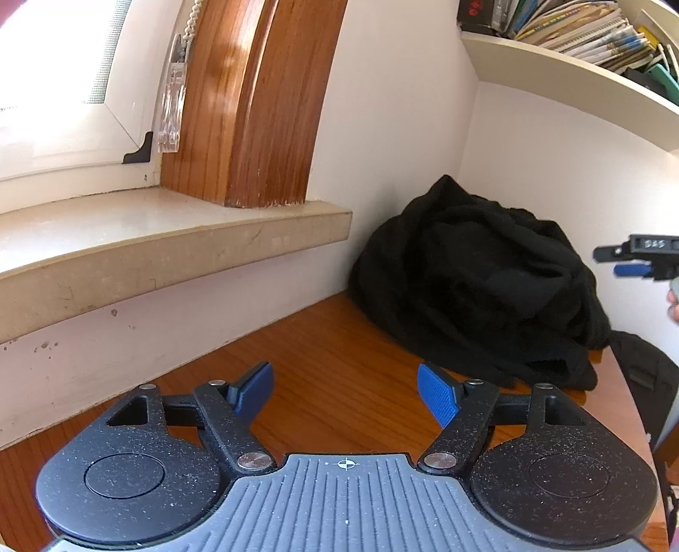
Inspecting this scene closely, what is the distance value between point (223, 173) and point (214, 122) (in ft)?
0.13

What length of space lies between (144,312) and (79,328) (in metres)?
0.05

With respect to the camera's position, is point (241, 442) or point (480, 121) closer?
point (241, 442)

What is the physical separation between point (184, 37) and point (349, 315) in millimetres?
302

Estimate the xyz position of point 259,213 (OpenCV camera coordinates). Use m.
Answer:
(-0.057, -0.045, 0.189)

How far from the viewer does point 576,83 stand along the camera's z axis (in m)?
0.40

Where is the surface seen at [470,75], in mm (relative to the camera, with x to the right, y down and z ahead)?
(256, -449, 531)

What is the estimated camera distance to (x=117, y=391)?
0.517 ft

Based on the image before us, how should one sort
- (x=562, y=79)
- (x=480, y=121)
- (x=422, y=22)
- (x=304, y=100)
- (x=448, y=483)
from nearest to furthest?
1. (x=448, y=483)
2. (x=304, y=100)
3. (x=422, y=22)
4. (x=562, y=79)
5. (x=480, y=121)

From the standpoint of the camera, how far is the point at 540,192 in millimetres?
614

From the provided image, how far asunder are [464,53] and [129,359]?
0.68m

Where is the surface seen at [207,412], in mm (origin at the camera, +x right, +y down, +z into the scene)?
(-39, 34, 75)

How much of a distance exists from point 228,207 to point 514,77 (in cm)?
67.3

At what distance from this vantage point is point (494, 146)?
25.08 inches

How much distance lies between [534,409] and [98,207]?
227 millimetres

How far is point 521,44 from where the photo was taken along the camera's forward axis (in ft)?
1.21

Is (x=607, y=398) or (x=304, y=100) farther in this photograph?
(x=607, y=398)

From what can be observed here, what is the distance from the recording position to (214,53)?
16.6cm

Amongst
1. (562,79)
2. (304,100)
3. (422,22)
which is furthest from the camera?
(562,79)

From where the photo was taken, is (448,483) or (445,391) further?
(445,391)

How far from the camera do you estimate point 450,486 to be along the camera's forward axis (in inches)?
1.90

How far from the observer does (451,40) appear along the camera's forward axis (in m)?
0.40

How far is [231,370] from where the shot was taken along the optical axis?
0.685 ft
